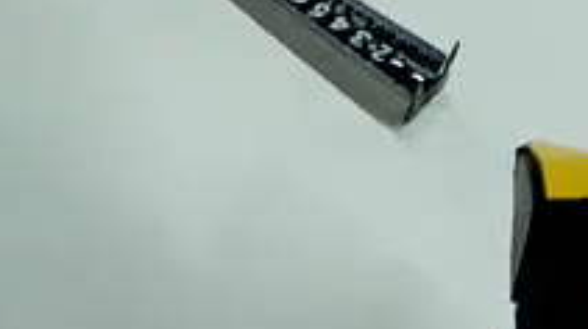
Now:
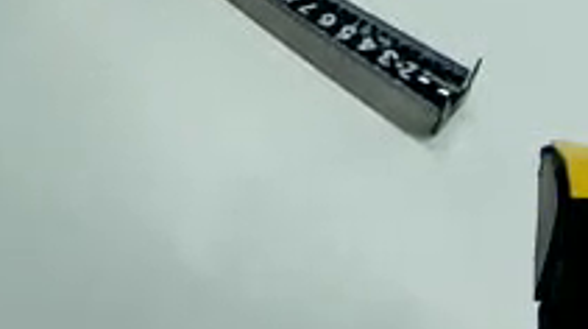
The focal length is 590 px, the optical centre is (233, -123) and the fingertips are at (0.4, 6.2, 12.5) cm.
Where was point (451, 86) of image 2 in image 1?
[426, 71]
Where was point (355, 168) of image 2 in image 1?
[332, 155]
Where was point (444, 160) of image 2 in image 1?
[418, 149]
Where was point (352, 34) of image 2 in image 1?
[325, 13]
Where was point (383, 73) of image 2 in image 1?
[355, 55]
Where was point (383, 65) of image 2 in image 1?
[355, 46]
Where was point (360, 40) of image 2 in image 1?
[333, 19]
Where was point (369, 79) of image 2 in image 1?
[341, 61]
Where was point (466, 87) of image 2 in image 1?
[443, 73]
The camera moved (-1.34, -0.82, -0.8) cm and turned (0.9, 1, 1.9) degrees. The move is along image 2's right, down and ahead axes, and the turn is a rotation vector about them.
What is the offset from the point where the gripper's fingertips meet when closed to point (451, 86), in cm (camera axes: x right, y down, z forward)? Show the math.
Match in image 1: (426, 71)
Lens distortion: too large to triangulate
Depth by eye ≈ 19.4 cm
Right of the camera ≈ 7.9 cm
Down from the camera ≈ 7.5 cm
From the fingertips = (right, down, depth) - fingertips = (7.9, 7.5, 19.4) - (0.4, 6.2, 12.5) = (7.5, 1.3, 6.9) cm
If I closed now, would that point be between the fingertips? no
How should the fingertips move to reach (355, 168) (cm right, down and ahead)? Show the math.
Match in image 1: (332, 155)
Lens distortion: too large to triangulate
Depth by eye ≈ 18.7 cm
Right of the camera ≈ 4.3 cm
Down from the camera ≈ 10.3 cm
From the fingertips = (right, down, depth) - fingertips = (4.3, 10.3, 18.7) - (0.4, 6.2, 12.5) = (3.9, 4.1, 6.2) cm
If I closed now, would that point be between the fingertips? no
